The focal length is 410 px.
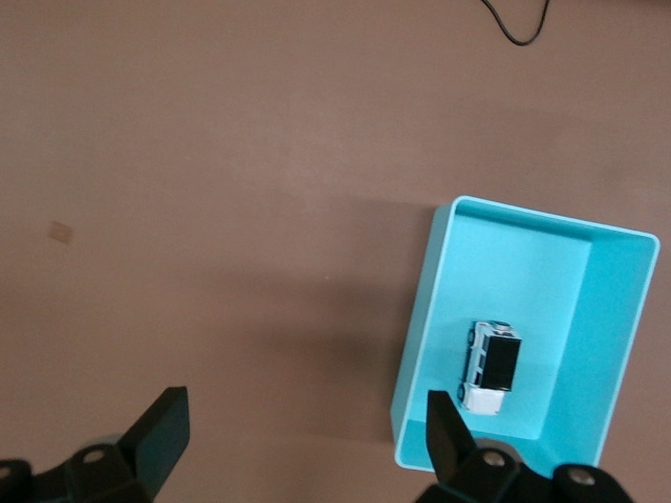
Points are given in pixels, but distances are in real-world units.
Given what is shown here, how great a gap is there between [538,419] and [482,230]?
286 mm

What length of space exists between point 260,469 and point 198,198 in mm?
385

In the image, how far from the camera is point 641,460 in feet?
1.91

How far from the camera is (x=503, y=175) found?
0.53 metres

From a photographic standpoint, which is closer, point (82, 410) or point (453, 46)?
point (453, 46)

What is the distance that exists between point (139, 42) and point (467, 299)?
0.54 m

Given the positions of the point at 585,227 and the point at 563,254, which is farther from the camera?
the point at 563,254

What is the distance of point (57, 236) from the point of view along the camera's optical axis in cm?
52.4

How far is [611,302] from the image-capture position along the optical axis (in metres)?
0.49

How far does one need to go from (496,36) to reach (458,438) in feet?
1.79

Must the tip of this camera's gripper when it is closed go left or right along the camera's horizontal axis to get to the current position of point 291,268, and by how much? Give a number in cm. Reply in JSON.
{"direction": "left", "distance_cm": 5.0}

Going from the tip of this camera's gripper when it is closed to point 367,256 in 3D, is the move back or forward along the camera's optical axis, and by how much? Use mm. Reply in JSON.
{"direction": "forward", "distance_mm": 376}

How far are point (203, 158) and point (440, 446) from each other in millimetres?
478

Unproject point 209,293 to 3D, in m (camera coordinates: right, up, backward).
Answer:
(-0.171, -0.054, -0.538)

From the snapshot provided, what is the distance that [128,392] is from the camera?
0.55 meters

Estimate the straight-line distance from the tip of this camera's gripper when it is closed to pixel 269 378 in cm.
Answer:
41.3

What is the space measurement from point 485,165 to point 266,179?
11.31 inches

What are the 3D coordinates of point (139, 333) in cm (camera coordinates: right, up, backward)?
(-26.6, -10.8, -54.1)

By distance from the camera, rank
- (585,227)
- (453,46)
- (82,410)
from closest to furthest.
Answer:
(585,227) < (453,46) < (82,410)

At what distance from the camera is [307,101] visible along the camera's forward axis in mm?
516

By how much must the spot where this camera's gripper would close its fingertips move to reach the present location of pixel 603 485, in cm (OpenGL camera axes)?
(7.2, 0.6, 7.1)

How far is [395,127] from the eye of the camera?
523 millimetres

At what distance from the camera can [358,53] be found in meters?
0.51

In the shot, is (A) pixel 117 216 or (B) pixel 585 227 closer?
(B) pixel 585 227

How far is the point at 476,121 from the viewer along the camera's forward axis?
525mm

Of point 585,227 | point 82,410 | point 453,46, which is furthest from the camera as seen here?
point 82,410

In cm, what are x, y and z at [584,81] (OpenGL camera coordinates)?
(32.1, 22.4, -52.4)
